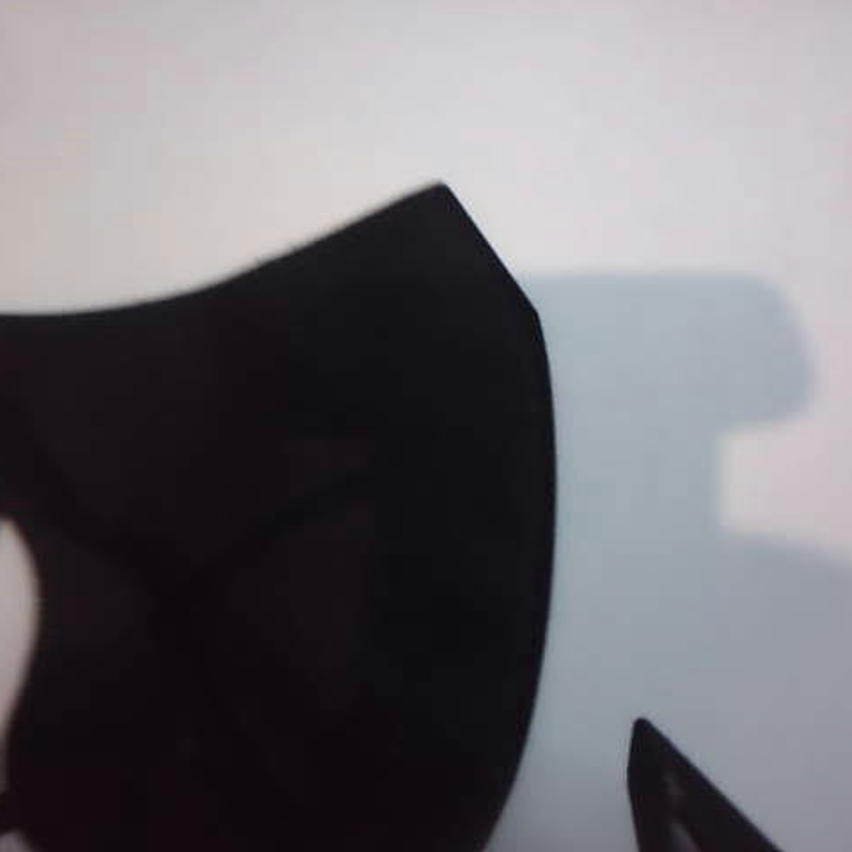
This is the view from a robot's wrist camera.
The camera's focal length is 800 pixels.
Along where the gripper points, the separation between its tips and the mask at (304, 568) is 4.0 centimeters.
